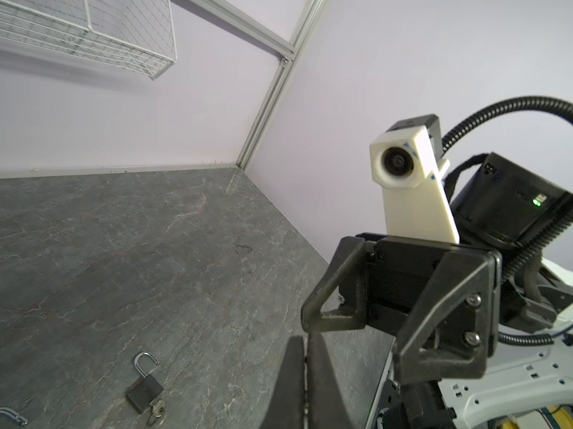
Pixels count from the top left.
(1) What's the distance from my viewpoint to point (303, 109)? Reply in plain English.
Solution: Point (303, 109) appears at a camera distance of 0.772 meters.
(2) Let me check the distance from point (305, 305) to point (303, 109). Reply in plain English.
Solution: Measured in 3D, the distance from point (305, 305) to point (303, 109) is 0.726 meters.
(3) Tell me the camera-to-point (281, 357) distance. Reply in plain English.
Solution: Seen from the camera, point (281, 357) lies at a depth of 0.461 meters.
